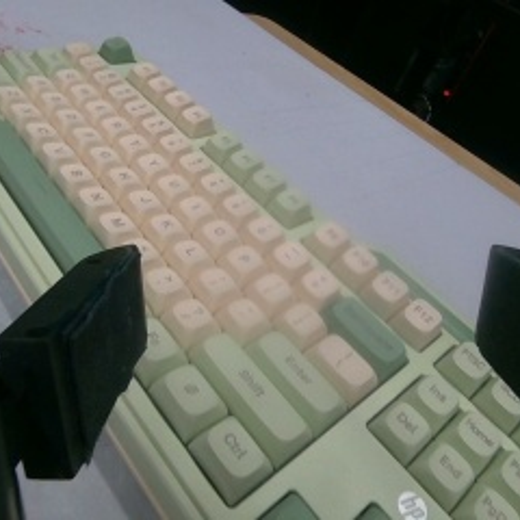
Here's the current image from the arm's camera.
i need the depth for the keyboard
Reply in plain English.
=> 16.3 cm from the camera.
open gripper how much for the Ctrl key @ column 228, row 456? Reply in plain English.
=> Roughly 1.7 cm.
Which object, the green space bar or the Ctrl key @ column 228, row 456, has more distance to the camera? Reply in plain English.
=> I think the green space bar.
